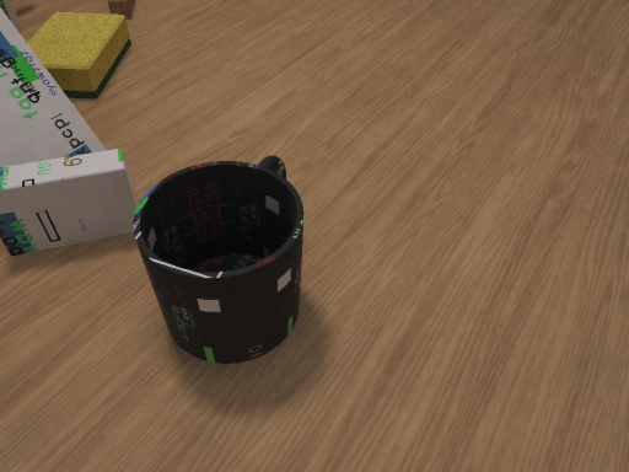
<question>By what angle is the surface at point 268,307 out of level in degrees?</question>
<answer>89</answer>
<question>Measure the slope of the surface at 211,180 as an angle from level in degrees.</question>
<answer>89</answer>
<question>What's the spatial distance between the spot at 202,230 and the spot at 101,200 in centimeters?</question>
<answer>6.6</answer>
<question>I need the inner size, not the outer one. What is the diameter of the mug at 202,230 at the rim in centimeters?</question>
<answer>7.2</answer>
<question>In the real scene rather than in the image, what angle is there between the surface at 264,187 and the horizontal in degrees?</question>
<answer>89</answer>
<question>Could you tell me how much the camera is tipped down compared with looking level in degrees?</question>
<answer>46</answer>
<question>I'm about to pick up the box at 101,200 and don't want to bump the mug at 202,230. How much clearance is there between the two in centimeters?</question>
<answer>4.7</answer>
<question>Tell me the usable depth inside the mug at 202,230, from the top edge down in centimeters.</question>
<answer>6.7</answer>
